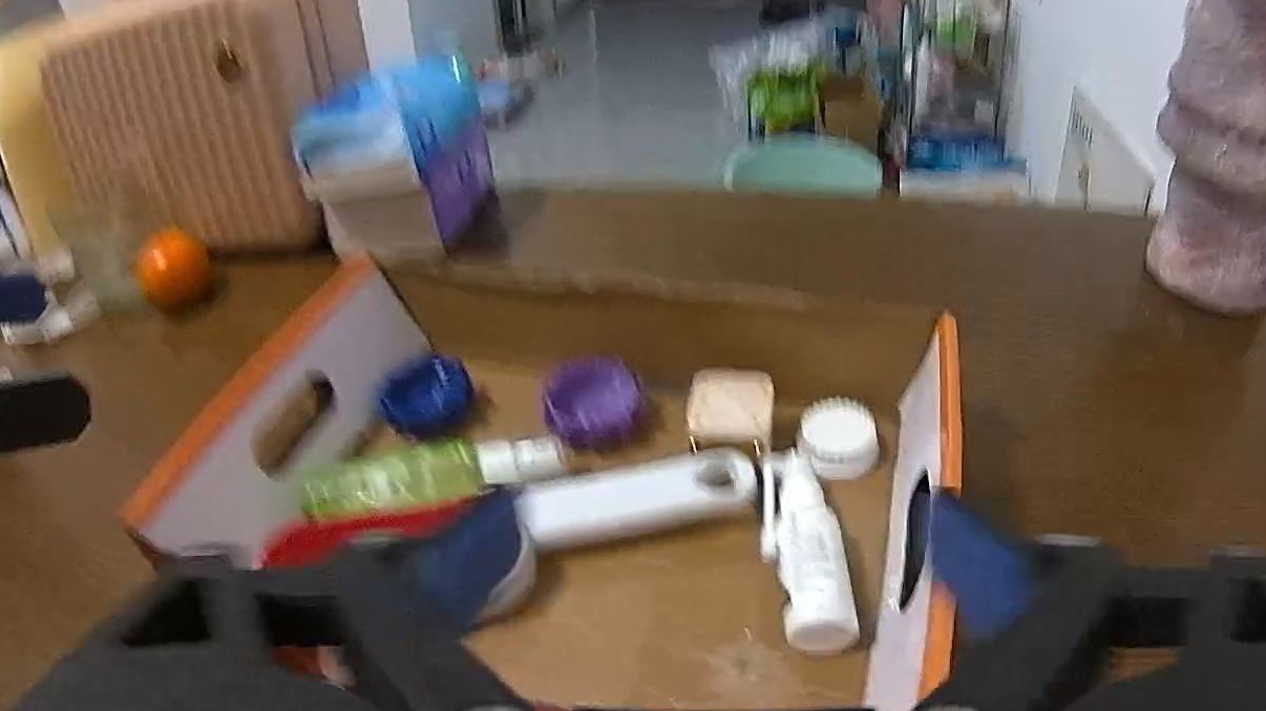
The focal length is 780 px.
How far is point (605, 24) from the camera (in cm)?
409.4
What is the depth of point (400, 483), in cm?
33.0
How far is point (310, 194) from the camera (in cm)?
51.0
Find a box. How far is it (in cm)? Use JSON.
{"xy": [673, 620], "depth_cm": 30.5}
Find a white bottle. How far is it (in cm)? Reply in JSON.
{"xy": [819, 620], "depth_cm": 27.6}
